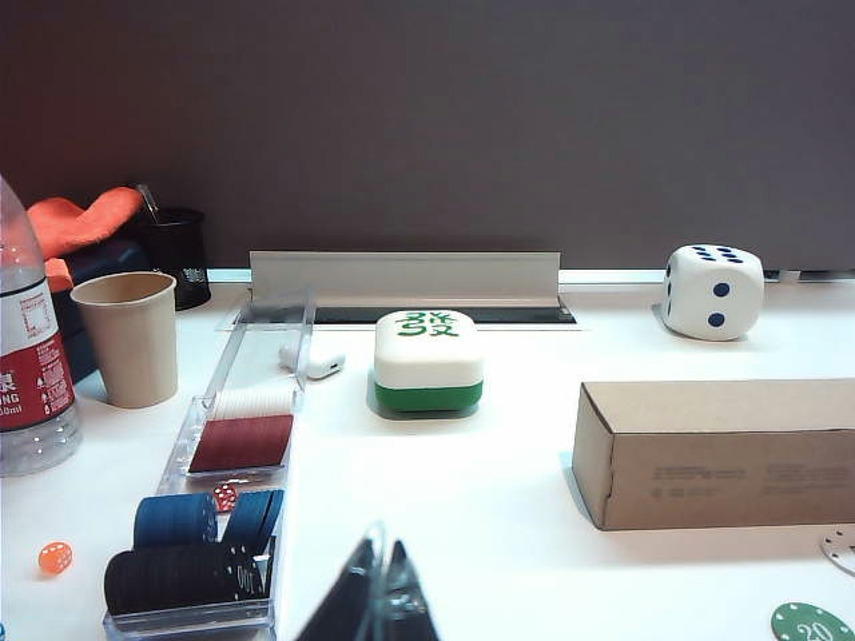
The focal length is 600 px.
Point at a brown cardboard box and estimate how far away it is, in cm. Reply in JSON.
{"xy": [681, 453], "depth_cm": 34.8}
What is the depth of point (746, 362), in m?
0.58
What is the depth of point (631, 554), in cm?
34.7
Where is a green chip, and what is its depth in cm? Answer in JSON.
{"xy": [796, 621], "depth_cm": 30.3}
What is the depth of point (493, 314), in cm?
68.5
